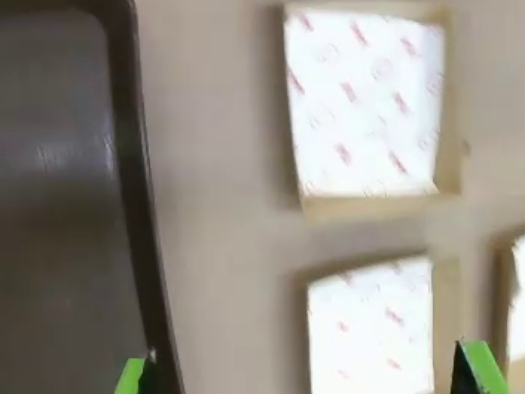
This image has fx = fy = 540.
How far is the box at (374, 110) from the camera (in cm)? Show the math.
Physical size ≈ 16.6 cm
Edges: (364, 0), (384, 218)
Size in the image = √((384 - 364)² + (218 - 0)²) = 219 px
Distance from the camera = focal length × physical size / size in the image = 540 × 16.6 / 219 = 40.9 cm
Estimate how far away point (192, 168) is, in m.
0.353
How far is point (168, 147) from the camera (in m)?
0.345
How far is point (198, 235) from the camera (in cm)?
36.1
